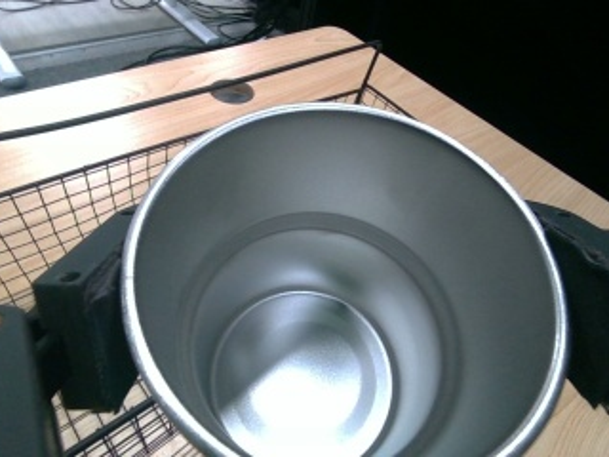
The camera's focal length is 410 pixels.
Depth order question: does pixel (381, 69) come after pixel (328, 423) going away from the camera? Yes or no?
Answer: Yes.
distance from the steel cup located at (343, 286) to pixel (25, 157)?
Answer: Roughly 13.6 inches.
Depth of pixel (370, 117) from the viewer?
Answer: It's about 3.5 inches away.
